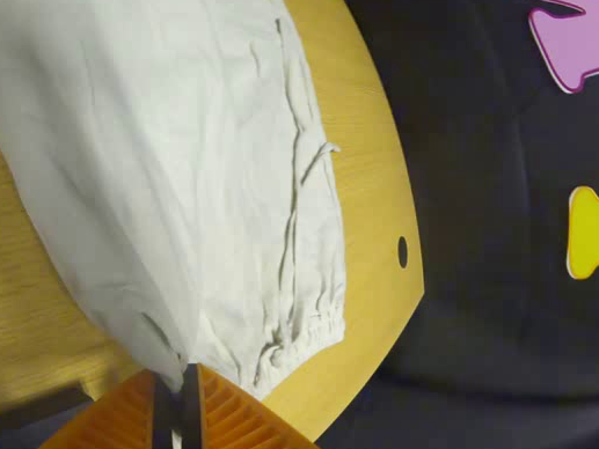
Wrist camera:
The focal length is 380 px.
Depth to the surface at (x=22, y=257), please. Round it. I'd say 13 centimeters.
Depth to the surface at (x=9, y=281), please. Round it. I'd say 12 centimeters.
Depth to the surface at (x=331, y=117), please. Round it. I'd say 42 centimeters.
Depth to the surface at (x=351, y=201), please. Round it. I'd say 42 centimeters.
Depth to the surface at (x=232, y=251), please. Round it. I'd say 23 centimeters.
